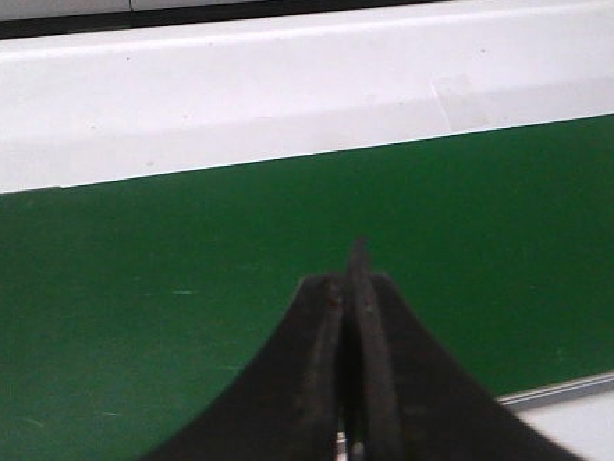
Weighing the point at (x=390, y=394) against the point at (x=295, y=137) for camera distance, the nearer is the point at (x=390, y=394).
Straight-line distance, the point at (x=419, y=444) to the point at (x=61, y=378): 0.29 m.
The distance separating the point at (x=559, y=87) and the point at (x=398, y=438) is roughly 0.49 m.
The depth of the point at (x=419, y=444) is 0.07 m.
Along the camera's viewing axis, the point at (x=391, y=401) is 0.08 m out.
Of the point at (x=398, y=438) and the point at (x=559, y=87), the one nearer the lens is the point at (x=398, y=438).
